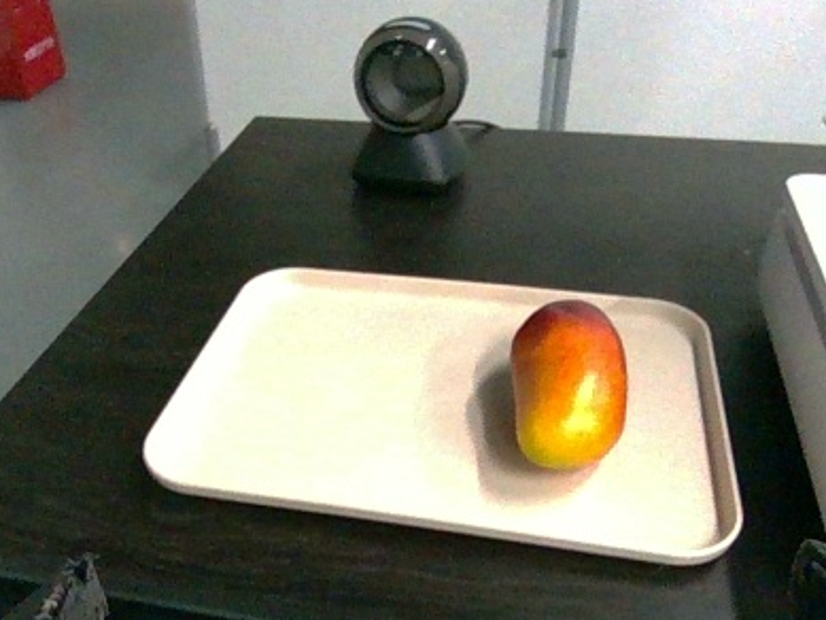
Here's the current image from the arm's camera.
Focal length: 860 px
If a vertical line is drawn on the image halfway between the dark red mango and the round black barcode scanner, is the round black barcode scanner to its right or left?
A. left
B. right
A. left
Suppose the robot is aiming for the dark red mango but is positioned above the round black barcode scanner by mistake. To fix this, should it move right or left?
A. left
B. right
B. right
